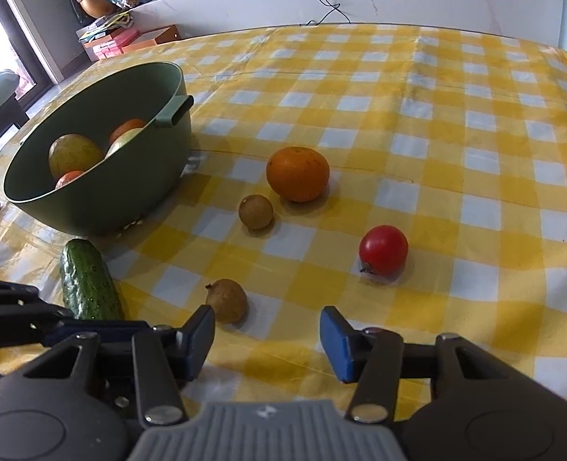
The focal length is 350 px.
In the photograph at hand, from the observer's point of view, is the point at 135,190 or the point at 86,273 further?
the point at 135,190

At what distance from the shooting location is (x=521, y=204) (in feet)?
0.687

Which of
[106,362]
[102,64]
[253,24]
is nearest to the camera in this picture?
[106,362]

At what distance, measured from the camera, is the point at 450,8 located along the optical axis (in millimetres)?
1188

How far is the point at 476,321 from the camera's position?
17.0cm

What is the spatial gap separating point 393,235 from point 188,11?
200.3cm

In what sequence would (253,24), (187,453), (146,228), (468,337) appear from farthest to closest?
(253,24) > (146,228) > (468,337) > (187,453)

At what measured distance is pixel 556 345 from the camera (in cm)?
14.4

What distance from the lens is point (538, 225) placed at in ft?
0.640

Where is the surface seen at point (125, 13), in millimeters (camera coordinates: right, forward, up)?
(-971, 1720, 1360)

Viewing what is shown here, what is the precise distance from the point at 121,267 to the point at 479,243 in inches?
10.20

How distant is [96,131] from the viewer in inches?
13.59

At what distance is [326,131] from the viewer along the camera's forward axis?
0.301m

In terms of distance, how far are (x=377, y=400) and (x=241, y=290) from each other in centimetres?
14.7

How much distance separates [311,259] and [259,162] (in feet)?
0.363

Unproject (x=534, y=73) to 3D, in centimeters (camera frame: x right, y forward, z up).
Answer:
(29.9, 30.3, 18.3)

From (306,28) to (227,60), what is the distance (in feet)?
0.436

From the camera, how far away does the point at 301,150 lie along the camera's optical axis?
0.791ft

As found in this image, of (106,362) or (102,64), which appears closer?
(106,362)

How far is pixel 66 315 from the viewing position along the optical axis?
0.141 m

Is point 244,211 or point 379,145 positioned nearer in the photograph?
point 244,211

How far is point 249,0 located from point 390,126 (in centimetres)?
165.1

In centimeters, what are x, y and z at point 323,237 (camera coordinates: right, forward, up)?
(2.6, 23.1, -0.5)
